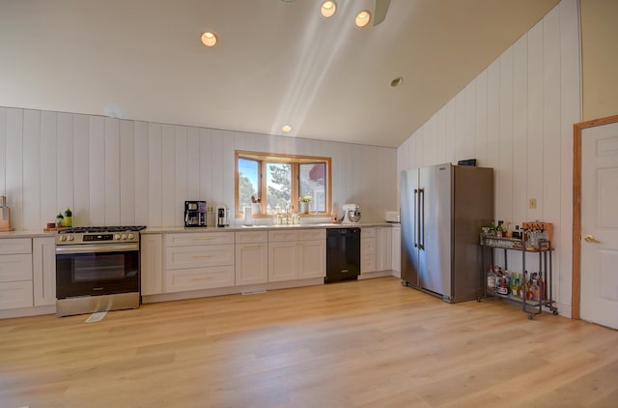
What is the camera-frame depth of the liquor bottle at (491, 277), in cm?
367.0
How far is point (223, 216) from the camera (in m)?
4.191
